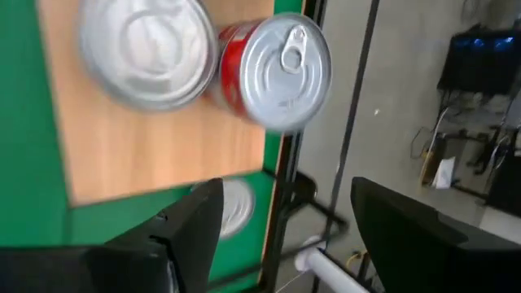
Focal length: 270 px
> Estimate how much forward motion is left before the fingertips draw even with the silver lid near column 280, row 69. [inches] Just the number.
4.3
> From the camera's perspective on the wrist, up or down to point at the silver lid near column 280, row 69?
up
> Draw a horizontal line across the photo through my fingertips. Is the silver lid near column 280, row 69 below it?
no
